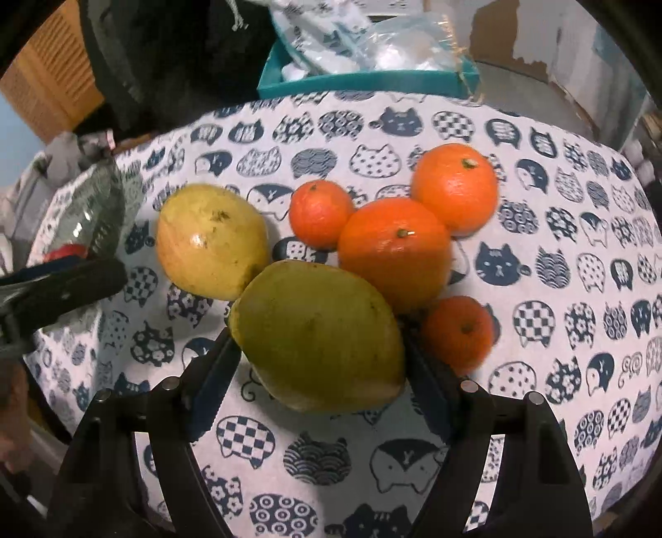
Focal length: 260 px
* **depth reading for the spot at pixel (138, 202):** 244 mm.
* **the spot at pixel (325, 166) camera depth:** 204 mm.
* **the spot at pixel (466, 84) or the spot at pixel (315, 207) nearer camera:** The spot at pixel (315, 207).
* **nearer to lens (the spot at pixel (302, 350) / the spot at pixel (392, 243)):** The spot at pixel (302, 350).
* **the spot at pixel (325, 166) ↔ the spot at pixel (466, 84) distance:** 291 mm.
